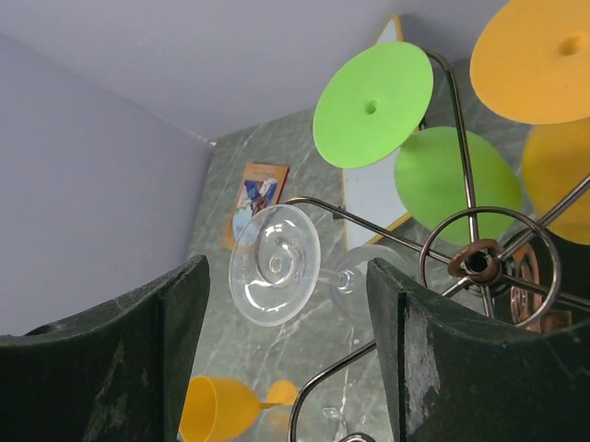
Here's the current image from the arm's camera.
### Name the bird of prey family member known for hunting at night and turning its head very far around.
An owl

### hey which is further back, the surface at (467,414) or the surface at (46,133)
Comparing how far the surface at (467,414) and the surface at (46,133) are from the camera, the farther is the surface at (46,133).

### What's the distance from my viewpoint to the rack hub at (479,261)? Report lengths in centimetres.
The image puts the rack hub at (479,261) at a depth of 15.0 centimeters.

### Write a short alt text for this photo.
A black robot gripper reaches toward a metal rack holding colourful plastic wine glasses.

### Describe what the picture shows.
Two black gripper fingers point at a dark metal rack holding green, clear and orange plastic glasses, with an orange cup and a small picture-covered item on the grey surface beyond.

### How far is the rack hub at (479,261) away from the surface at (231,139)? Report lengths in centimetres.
The direct distance between the rack hub at (479,261) and the surface at (231,139) works out to 84.6 centimeters.

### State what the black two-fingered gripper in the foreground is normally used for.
Grasping and holding objects

